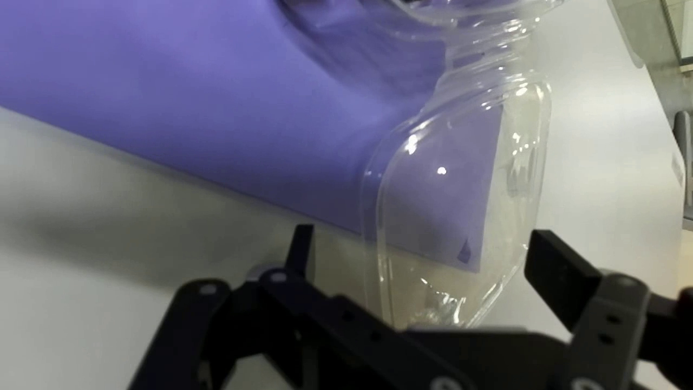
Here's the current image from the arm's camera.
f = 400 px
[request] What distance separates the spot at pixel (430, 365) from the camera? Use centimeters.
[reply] 7.4 cm from the camera.
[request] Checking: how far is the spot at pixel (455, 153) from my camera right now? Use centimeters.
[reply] Looks like 23.6 cm.
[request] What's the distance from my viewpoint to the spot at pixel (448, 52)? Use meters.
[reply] Around 0.231 m.
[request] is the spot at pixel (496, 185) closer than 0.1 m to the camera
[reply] Nope
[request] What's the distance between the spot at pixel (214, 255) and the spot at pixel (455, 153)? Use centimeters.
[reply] The distance is about 15.4 cm.
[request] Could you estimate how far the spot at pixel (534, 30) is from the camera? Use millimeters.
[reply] About 310 mm from the camera.
